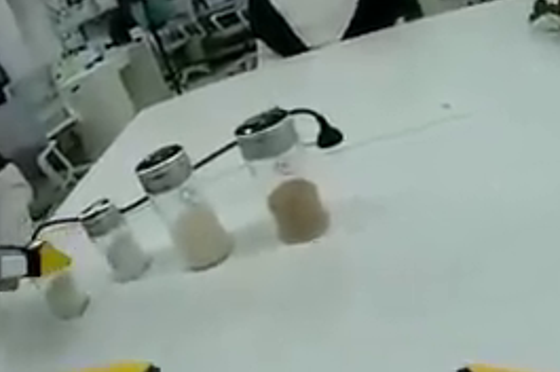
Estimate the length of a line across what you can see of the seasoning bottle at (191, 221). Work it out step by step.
Real span ≈ 12.8 cm
Opposite edges: (155, 153), (215, 265)
Apparent span = √((215 - 155)² + (265 - 153)²) = 127 px
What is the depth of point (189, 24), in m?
4.470
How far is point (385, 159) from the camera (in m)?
0.521
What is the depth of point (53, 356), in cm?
38.6
